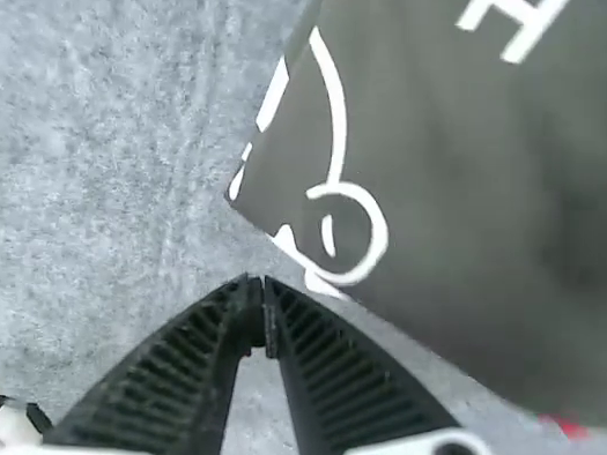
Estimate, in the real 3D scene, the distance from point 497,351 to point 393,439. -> 7.3 cm
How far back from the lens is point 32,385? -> 22.3 cm
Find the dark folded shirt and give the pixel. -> 487,172
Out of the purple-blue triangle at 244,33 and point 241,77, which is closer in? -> purple-blue triangle not visible
